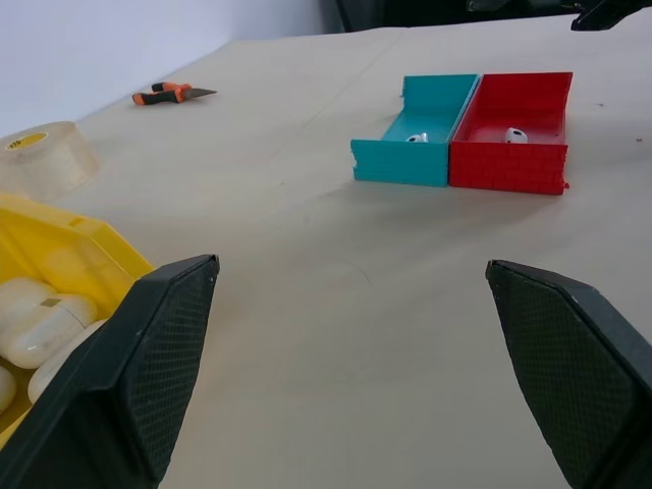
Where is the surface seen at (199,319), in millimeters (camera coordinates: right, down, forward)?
(-27, 16, 87)

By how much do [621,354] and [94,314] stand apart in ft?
0.835

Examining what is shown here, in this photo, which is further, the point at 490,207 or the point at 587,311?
the point at 490,207

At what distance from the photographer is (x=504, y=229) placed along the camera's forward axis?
0.283 meters

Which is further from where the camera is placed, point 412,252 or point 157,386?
point 412,252

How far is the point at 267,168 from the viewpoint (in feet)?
1.404

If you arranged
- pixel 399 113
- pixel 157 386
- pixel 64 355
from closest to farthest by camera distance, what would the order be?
pixel 157 386 < pixel 64 355 < pixel 399 113

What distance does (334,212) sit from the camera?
0.341 meters

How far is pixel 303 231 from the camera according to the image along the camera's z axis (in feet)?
1.069

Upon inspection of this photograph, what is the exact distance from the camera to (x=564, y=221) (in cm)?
28.0

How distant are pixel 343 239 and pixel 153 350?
0.813 ft

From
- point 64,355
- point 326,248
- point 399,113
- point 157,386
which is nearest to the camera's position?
point 157,386

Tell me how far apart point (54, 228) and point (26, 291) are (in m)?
0.070

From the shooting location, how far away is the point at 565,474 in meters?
0.070

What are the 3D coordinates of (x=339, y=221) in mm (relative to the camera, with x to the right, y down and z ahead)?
(11, -20, 328)

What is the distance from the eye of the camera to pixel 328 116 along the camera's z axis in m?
0.509

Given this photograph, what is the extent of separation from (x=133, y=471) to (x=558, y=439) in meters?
0.074

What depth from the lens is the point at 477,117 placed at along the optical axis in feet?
1.318

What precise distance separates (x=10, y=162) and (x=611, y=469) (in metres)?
0.560

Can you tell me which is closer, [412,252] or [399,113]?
[412,252]

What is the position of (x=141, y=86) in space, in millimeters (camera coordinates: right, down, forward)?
(-350, -303, 754)

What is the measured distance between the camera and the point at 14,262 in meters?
0.282
